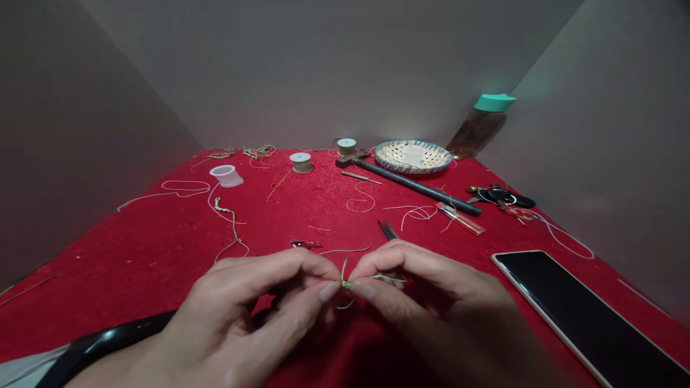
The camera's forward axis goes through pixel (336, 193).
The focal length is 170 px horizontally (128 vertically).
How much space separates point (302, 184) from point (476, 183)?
38.8cm

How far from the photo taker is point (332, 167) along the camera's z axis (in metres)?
0.429

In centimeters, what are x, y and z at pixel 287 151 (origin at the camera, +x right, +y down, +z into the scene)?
(-14.3, -16.3, 50.0)

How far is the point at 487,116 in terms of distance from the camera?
1.281 ft

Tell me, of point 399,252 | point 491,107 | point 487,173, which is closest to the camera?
point 399,252

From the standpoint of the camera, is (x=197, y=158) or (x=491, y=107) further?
(x=197, y=158)

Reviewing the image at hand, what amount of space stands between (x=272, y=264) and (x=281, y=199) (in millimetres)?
265

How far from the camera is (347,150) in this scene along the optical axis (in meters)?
0.459

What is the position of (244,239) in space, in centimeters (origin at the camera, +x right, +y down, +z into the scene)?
(-14.8, 9.7, 27.1)

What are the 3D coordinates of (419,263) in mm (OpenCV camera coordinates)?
(49, 54, 100)

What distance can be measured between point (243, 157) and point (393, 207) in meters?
0.442

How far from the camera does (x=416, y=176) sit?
0.396 m

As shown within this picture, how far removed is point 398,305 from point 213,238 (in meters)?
0.299

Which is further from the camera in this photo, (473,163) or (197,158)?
(197,158)

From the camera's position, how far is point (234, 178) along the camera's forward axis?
379 mm

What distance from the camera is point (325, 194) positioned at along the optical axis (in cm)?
35.2

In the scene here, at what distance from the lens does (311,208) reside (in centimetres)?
32.1

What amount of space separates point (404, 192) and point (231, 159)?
469mm

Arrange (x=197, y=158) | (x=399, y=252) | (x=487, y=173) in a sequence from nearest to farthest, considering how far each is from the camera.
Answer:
(x=399, y=252)
(x=487, y=173)
(x=197, y=158)

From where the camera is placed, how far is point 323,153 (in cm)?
48.8

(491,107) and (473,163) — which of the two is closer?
(491,107)

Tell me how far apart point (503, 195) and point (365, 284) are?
39.2cm

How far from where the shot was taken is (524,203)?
321mm
